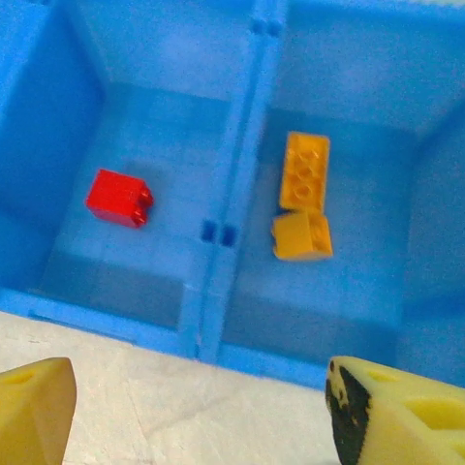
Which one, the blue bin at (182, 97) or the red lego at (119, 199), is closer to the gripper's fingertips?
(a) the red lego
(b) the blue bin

a

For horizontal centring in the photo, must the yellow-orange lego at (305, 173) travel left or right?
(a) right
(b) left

b

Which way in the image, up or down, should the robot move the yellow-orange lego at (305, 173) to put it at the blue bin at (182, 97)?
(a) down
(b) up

b

